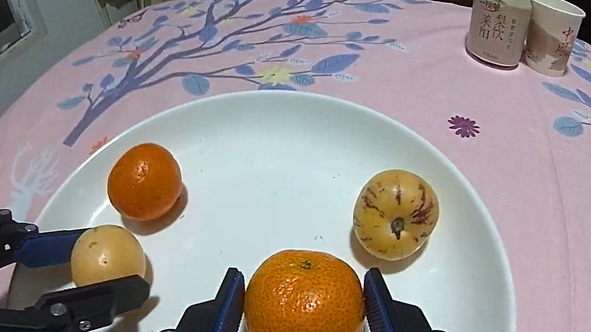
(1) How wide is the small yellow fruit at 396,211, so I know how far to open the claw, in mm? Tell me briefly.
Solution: 37 millimetres wide.
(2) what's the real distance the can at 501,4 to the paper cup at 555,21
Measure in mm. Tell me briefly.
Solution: 68 millimetres
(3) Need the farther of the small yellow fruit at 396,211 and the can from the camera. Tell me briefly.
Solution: Looks like the can.
